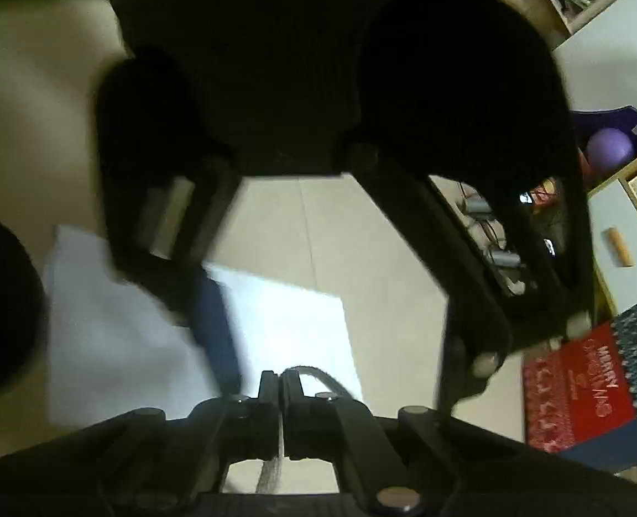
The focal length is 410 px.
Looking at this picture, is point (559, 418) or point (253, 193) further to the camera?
point (559, 418)

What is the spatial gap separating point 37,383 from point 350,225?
0.433 meters

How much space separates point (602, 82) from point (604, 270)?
86.5cm

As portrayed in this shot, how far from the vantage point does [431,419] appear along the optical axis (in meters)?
0.083

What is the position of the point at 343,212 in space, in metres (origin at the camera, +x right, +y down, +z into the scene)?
(0.035, -0.063, 0.565)

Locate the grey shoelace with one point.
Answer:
(269,475)

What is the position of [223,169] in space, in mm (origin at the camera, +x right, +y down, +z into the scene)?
(-25, -24, 107)

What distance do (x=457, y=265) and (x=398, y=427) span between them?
4.3cm

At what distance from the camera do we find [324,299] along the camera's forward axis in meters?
0.448

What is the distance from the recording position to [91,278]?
280mm

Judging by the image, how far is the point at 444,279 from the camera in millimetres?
106

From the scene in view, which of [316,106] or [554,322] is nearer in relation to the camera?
[316,106]

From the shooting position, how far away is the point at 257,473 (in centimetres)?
29.0

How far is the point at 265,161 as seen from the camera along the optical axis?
101 millimetres

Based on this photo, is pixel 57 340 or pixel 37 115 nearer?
pixel 57 340

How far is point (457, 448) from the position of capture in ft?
0.222

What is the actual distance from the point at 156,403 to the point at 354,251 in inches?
13.23

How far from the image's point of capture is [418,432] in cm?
7.6
